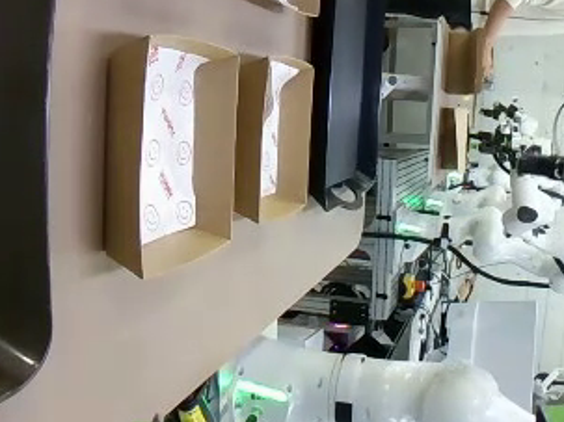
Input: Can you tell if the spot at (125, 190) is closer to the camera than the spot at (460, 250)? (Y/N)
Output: Y.
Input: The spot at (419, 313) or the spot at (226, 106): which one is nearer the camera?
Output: spot at (226, 106)
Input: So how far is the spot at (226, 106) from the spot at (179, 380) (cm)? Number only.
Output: 21.9
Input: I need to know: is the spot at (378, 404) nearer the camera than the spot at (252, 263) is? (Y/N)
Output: N.
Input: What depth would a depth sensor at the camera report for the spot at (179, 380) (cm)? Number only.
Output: 52.8
